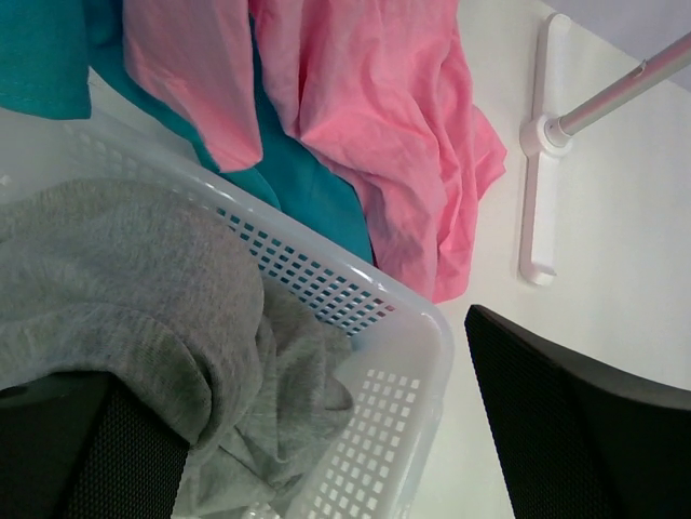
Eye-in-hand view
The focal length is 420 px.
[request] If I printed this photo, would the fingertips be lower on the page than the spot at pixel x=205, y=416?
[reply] no
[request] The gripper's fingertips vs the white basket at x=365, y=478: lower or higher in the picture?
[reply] higher
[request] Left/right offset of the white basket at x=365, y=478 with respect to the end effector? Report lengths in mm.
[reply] right by 14 mm
